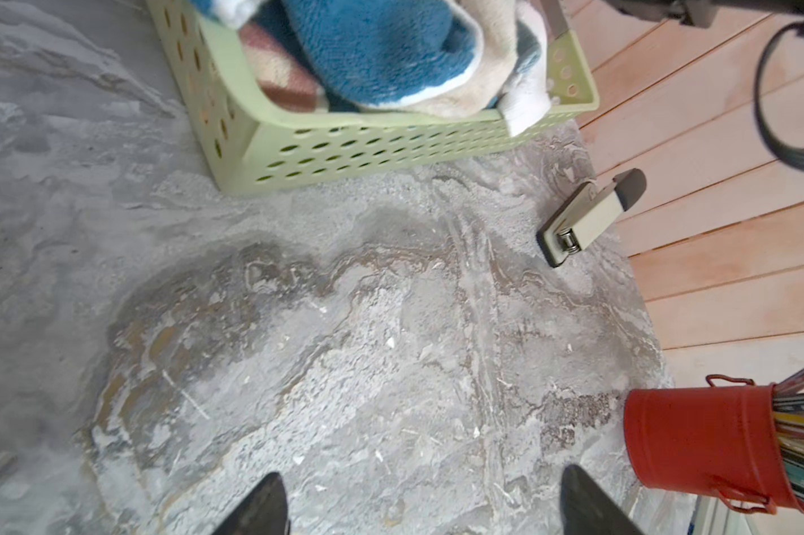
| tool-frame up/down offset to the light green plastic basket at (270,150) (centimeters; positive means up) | 6 |
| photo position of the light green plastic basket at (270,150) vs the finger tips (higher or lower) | higher |
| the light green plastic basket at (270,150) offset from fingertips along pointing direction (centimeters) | 9 |
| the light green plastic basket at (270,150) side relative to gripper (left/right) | left |
